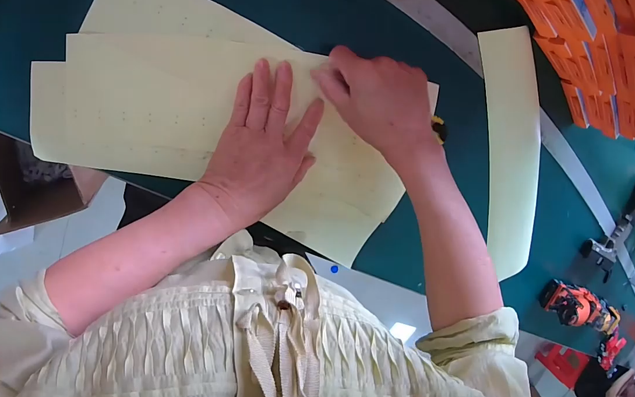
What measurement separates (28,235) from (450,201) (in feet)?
4.529

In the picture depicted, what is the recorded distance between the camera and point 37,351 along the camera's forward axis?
154 millimetres

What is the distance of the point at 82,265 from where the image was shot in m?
0.238

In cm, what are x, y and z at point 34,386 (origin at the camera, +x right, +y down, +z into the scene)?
(-13.7, 9.7, 11.8)

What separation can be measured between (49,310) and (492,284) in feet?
1.221

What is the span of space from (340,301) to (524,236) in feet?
1.528

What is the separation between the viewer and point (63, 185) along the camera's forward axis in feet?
2.666

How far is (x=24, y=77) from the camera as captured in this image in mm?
260

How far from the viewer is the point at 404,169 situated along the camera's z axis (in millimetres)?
301

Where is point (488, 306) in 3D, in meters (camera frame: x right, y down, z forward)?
(0.163, 0.095, 0.293)

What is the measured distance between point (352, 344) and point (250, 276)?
0.273ft

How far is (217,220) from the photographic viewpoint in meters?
0.294

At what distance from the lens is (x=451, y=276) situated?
296mm

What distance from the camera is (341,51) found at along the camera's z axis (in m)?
0.315

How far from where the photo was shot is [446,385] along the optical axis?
17.1 centimetres

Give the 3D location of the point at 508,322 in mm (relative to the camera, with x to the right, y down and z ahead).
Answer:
(179, 106, 277)

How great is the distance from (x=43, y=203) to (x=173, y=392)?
900 millimetres
